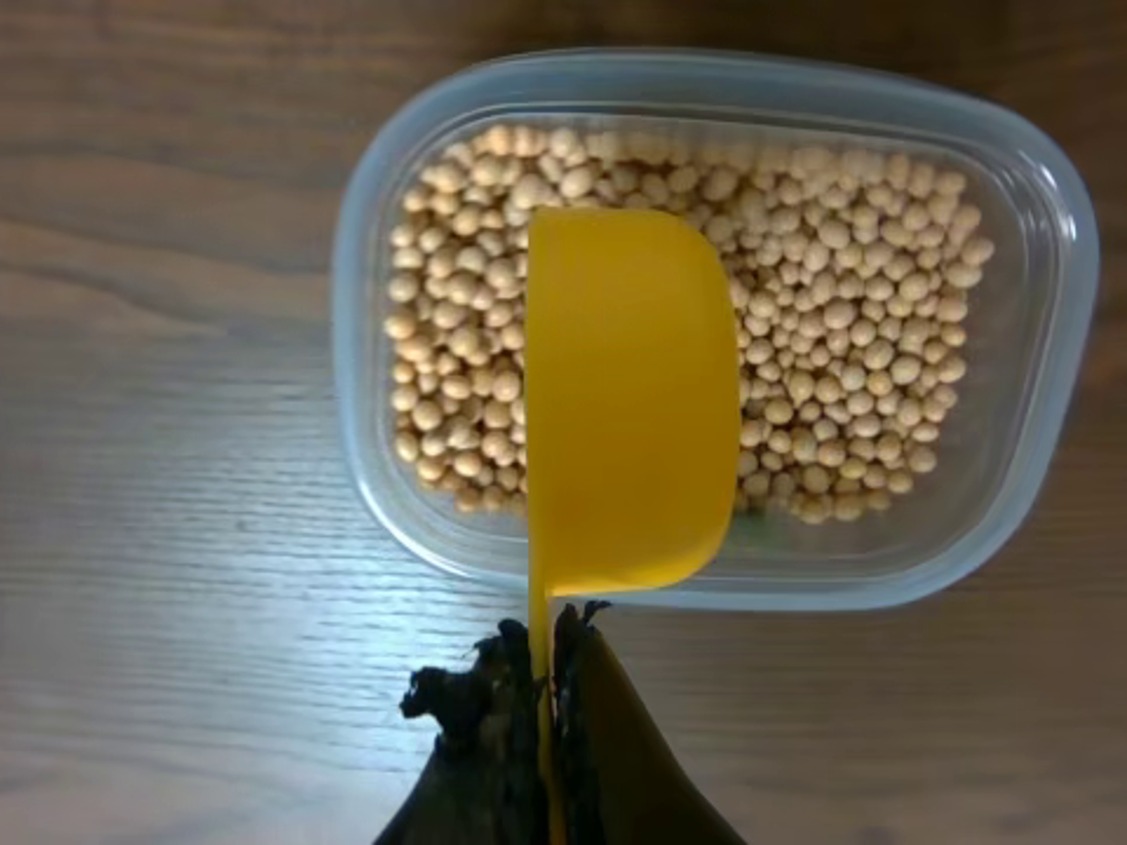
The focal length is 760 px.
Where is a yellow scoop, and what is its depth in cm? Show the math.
Pixel: (630, 364)
Edges: (628, 213), (635, 588)
Size in pixels = sqrt((635 - 628)**2 + (588 - 213)**2) = 375 px
Physical size ~ 5.3 cm
Depth = focal length * physical size / size in pixels = 760 * 5.3 / 375 = 10.7 cm
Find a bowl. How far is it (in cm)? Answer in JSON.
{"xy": [881, 562], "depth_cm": 18.4}
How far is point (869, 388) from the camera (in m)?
0.188
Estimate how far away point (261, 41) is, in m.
0.213
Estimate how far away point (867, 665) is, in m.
0.272
